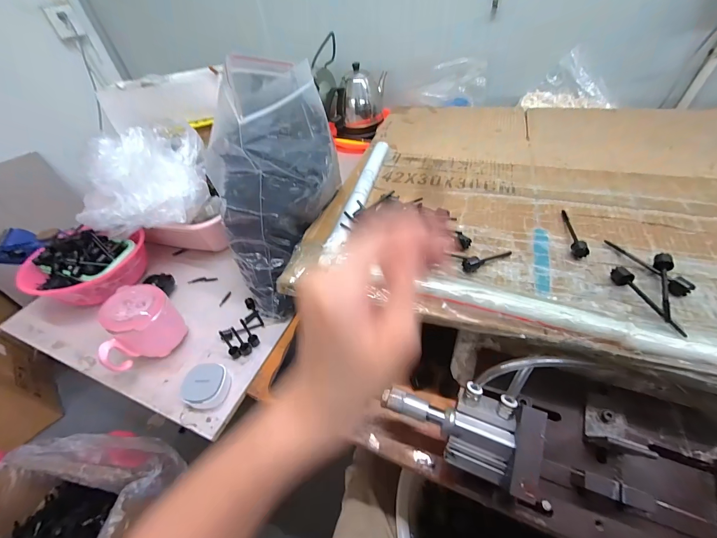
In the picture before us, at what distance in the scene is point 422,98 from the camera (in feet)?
2.669

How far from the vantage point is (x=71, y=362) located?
473mm

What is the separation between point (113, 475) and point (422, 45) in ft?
4.150

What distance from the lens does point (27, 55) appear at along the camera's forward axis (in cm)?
117.2

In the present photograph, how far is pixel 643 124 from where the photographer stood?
566 mm

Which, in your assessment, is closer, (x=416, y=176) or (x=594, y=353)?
(x=594, y=353)

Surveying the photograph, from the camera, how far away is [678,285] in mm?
296

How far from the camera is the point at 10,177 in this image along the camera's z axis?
1246mm

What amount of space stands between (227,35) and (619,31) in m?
2.133

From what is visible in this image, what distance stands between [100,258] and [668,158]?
3.110 ft

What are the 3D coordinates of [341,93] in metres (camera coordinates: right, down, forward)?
(-0.050, -0.505, 0.875)

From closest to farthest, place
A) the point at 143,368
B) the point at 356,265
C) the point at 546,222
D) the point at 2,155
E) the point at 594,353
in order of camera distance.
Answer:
1. the point at 356,265
2. the point at 594,353
3. the point at 546,222
4. the point at 143,368
5. the point at 2,155

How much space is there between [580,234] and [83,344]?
762 millimetres

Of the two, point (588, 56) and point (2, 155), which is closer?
point (588, 56)

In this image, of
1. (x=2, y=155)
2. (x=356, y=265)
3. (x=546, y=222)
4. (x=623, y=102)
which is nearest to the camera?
(x=356, y=265)

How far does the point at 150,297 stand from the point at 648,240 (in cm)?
63.4

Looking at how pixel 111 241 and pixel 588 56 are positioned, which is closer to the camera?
pixel 111 241

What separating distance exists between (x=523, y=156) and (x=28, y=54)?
1.797 m

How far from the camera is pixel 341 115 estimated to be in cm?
90.5

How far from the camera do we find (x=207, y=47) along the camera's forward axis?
6.256 ft

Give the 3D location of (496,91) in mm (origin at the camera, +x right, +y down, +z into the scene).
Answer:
(408, -522, 898)

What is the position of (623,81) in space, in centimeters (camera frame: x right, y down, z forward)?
(64.9, -45.9, 74.6)

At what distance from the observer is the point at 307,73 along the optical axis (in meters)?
0.397
